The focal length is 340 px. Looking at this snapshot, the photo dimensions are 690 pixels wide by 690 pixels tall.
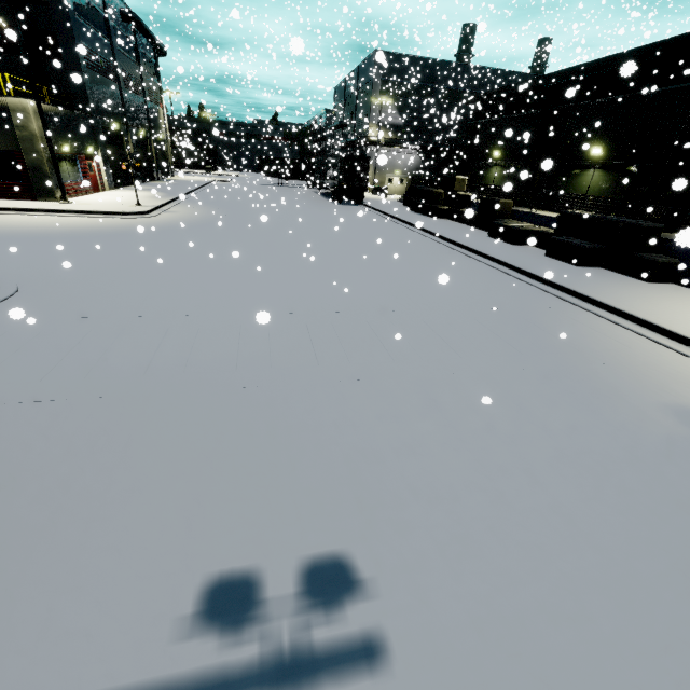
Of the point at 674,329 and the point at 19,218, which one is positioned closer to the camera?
the point at 674,329

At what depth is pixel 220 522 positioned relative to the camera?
11.0 feet

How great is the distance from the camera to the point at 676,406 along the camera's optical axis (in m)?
5.72

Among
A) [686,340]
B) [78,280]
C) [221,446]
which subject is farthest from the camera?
[78,280]

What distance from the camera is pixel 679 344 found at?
25.9 ft

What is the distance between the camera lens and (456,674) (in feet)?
8.09

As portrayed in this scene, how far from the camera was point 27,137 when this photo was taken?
18.3 meters

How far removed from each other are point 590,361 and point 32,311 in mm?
11666

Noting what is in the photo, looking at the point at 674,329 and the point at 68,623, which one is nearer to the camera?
the point at 68,623

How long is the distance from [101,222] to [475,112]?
128 ft

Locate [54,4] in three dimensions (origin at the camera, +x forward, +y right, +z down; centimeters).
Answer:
(2172, -1829, -2141)

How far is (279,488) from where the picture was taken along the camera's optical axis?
375 centimetres

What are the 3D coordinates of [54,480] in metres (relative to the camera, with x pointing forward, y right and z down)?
(3.67, -3.09, 1.44)

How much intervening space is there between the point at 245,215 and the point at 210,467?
20.9 metres

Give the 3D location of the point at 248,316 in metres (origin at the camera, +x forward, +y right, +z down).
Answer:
(7.85, -2.19, -0.65)

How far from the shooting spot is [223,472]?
12.8 feet

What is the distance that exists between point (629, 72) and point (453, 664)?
6.32 meters

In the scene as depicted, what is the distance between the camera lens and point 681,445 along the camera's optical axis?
4.84 m

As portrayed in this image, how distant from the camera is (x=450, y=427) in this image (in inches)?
191

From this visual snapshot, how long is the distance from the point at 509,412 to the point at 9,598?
582 centimetres

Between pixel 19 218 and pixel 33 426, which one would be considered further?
pixel 19 218

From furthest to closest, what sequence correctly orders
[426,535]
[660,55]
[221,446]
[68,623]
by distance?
[660,55], [221,446], [426,535], [68,623]

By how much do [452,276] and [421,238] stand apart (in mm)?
7218
